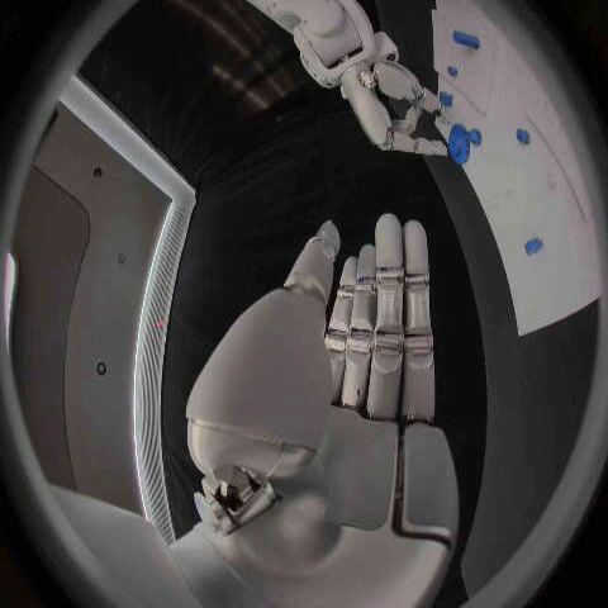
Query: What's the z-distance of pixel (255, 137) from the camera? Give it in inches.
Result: 50.2 in
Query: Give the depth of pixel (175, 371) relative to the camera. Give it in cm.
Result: 97.7 cm
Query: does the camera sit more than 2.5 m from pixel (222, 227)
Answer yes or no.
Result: no
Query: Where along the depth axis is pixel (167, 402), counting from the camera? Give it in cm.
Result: 94.5 cm
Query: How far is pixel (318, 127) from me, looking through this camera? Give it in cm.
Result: 103.6 cm
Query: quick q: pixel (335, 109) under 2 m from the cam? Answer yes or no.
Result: yes
